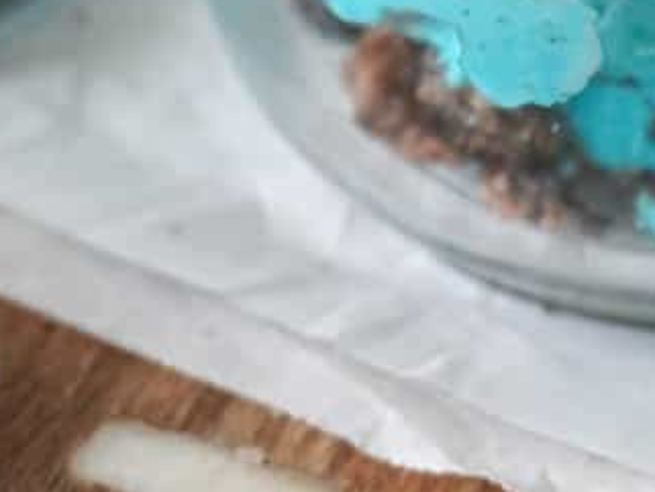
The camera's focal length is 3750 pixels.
A ruler laid along the chocolate cookie piece @ (458, 123) would read about 25 millimeters.
